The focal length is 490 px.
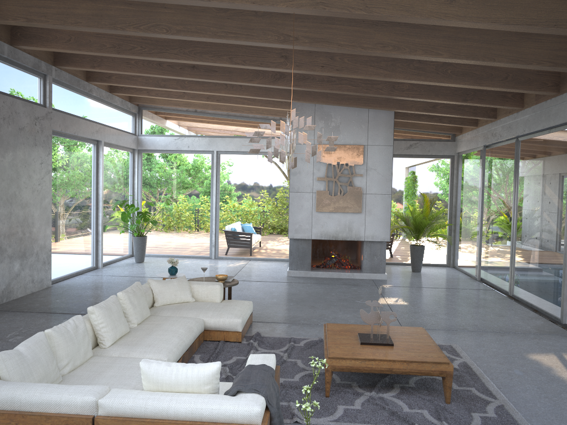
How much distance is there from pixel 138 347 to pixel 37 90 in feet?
18.3

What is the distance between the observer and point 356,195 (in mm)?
9784

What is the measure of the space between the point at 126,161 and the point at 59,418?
9.73 metres

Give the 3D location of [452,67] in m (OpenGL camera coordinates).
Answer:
(2.31, 1.98, -6.73)

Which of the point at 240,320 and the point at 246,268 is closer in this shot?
the point at 240,320

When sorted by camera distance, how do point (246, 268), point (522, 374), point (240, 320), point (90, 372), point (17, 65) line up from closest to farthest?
point (90, 372), point (522, 374), point (240, 320), point (17, 65), point (246, 268)

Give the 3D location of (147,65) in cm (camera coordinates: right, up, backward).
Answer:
(-228, 246, -821)

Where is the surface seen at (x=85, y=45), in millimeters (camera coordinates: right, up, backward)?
(-2852, 2413, -7074)

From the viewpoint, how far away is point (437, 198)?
38.8ft

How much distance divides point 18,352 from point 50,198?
5.67 meters

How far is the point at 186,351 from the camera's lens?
15.7 ft

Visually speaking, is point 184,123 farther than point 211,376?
Yes

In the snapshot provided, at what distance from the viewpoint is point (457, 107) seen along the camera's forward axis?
902 centimetres

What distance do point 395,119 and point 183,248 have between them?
19.7 ft

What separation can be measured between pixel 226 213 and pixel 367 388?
8308mm

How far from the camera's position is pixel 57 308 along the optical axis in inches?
271

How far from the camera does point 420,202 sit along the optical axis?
11.9m

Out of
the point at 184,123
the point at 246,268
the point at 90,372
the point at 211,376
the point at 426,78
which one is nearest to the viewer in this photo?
the point at 211,376

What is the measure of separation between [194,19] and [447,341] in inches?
190

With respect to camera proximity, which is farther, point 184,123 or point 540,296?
point 184,123

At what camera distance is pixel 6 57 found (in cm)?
711

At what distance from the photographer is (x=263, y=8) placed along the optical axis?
4605mm

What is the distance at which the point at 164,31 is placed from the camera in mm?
5804
